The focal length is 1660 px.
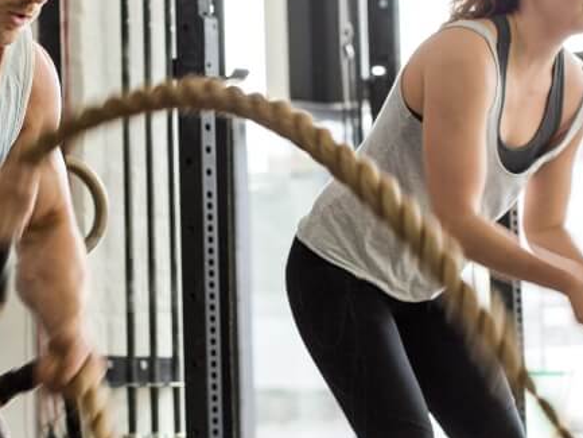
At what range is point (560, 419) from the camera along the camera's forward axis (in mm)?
2235

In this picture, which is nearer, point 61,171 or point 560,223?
point 61,171

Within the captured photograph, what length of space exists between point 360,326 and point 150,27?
6.16 ft

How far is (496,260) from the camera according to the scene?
2493 millimetres

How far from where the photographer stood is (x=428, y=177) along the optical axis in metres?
2.59

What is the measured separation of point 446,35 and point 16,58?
32.0 inches

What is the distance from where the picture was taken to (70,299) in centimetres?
208

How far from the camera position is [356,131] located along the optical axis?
679 cm

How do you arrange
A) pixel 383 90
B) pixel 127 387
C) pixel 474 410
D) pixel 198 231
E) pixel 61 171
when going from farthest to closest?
1. pixel 383 90
2. pixel 127 387
3. pixel 198 231
4. pixel 474 410
5. pixel 61 171

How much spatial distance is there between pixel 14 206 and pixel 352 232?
121cm

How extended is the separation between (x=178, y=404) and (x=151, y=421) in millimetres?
88

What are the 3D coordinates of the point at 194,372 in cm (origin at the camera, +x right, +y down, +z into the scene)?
(-19, 30, 325)

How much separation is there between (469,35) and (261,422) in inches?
231

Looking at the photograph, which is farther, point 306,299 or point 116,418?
point 116,418

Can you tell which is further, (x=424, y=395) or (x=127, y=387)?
(x=127, y=387)

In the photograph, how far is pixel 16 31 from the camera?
2.06m

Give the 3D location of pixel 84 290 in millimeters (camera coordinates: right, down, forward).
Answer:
(-266, 91, 2116)

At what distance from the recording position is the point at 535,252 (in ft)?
8.39

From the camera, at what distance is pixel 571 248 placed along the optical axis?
2979mm

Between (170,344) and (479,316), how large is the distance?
292 centimetres

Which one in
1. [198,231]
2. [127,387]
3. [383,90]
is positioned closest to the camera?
[198,231]

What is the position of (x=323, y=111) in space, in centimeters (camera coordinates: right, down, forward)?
(17, -56, 858)

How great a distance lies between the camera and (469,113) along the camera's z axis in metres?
2.59
